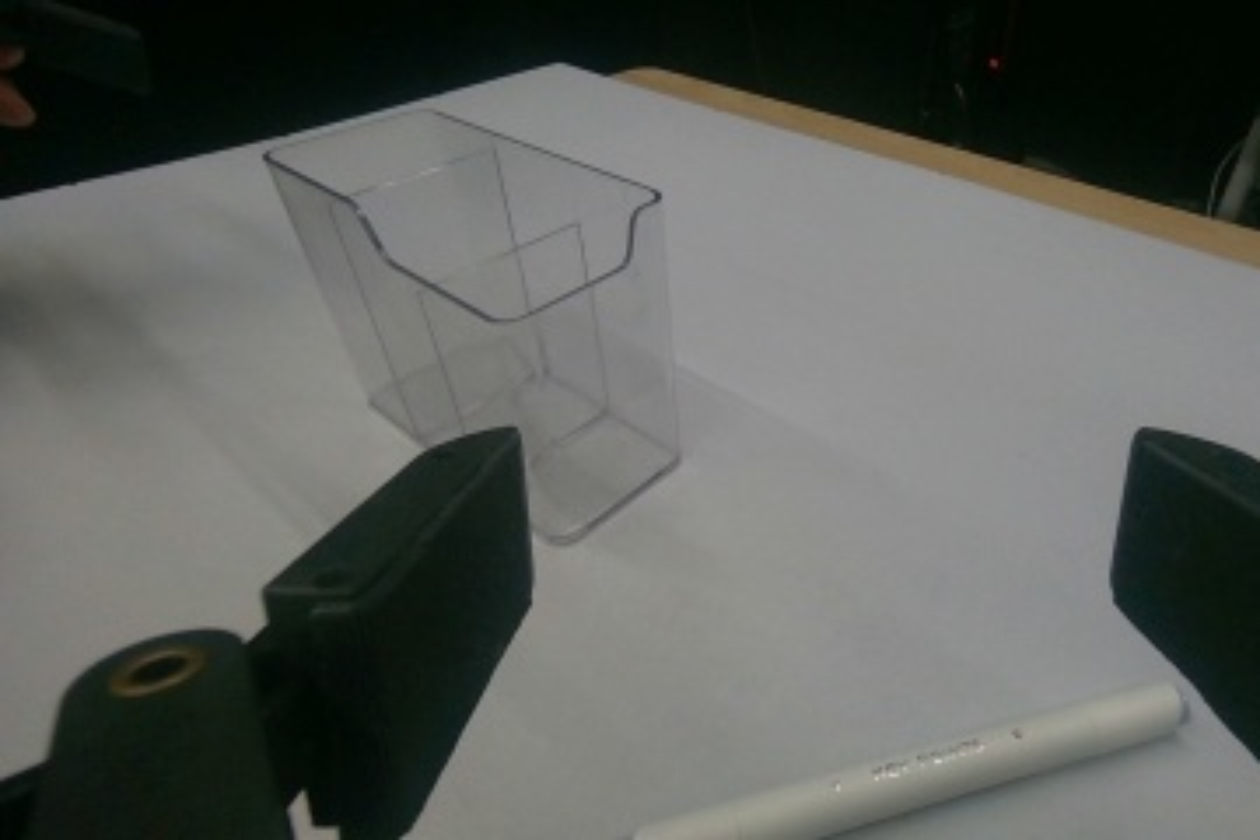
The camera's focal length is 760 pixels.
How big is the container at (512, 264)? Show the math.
Real span ~ 15.9 cm
Opposite edges: (434, 112), (605, 515)
Apparent span = sqrt((605 - 434)**2 + (515 - 112)**2) = 438 px
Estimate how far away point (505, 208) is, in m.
0.266
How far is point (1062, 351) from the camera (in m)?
0.336
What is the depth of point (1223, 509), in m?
0.076
